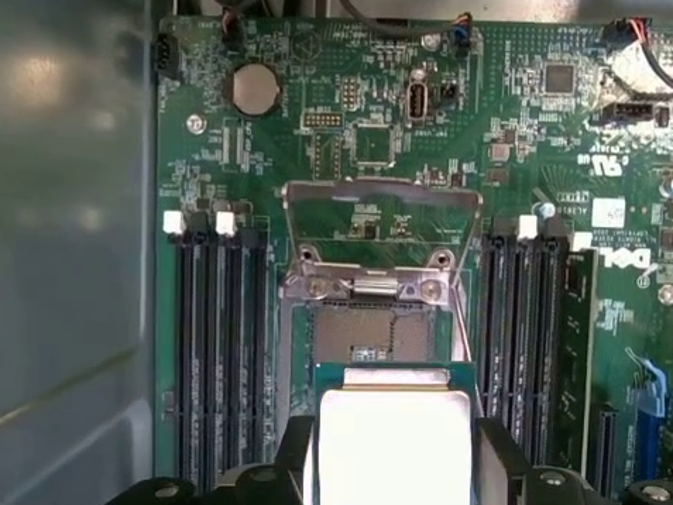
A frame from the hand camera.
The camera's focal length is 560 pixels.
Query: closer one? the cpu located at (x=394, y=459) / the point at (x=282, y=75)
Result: cpu located at (x=394, y=459)
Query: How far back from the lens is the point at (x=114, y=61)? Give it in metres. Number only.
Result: 0.198
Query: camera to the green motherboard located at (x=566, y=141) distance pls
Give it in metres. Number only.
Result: 0.222
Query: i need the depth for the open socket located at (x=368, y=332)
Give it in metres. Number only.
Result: 0.224
